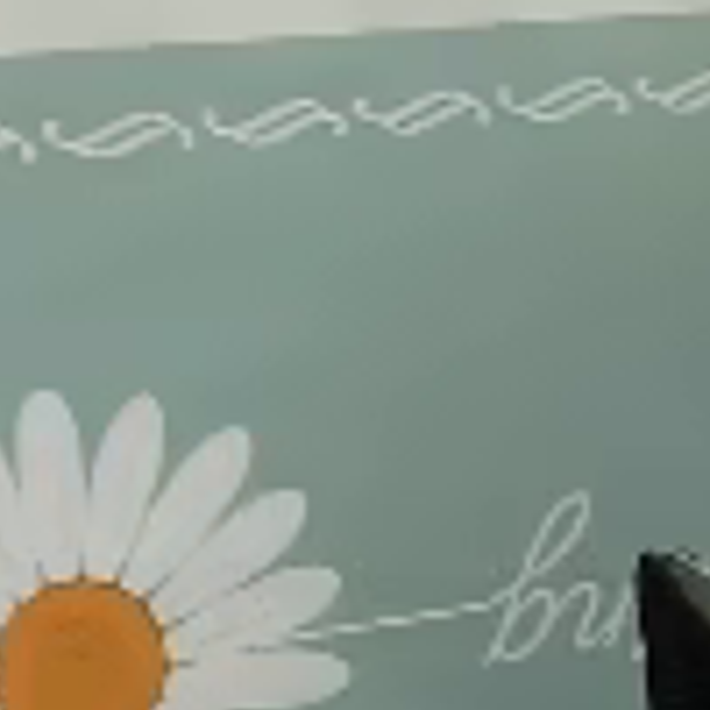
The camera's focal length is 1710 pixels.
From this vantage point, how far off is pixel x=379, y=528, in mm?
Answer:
388
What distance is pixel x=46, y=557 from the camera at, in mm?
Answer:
365
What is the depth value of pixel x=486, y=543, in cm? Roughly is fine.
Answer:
40
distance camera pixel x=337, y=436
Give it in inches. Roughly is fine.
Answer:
15
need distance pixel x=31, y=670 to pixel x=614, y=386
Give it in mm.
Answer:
149
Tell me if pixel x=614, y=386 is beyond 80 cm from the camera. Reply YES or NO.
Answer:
NO.
